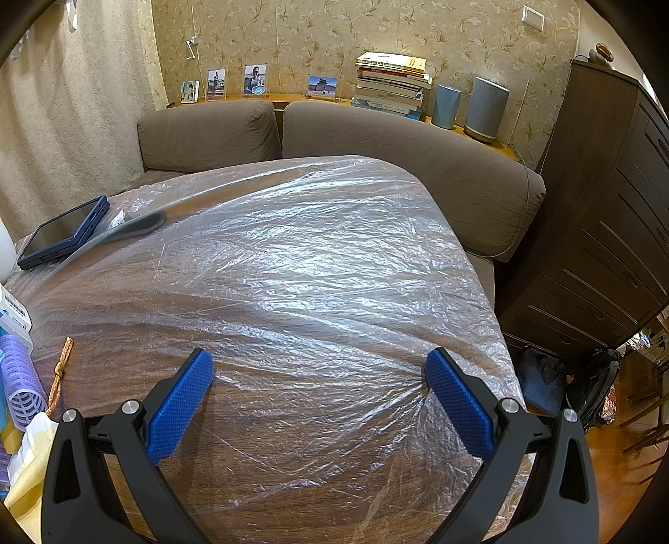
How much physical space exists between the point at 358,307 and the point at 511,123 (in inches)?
41.56

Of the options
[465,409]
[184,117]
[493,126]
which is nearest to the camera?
[465,409]

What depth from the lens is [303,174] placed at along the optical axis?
19.3 centimetres

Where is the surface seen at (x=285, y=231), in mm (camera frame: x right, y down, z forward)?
(-22, -31, 156)

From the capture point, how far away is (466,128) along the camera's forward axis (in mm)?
704

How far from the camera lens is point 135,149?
1.05 m

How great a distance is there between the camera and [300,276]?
0.14 metres

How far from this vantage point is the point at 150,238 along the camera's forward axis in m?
0.16

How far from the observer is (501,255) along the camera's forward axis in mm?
770

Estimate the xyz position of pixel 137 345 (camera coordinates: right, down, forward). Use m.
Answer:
(-0.099, 0.035, 0.110)

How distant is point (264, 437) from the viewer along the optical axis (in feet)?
0.29

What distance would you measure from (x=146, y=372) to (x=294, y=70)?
1196mm

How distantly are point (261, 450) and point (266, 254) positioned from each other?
4.03 inches

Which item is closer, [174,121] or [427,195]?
[427,195]

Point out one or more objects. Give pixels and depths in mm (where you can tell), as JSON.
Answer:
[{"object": "purple hair roller", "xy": [21, 377]}, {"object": "thin clear plastic sheet", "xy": [293, 260]}, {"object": "brown sofa", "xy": [418, 159], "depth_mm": 685}, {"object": "orange cord", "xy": [59, 368]}]

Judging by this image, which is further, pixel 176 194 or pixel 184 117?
pixel 184 117

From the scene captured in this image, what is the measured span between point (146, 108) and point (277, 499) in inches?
68.47

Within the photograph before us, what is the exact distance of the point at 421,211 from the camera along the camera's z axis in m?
0.17
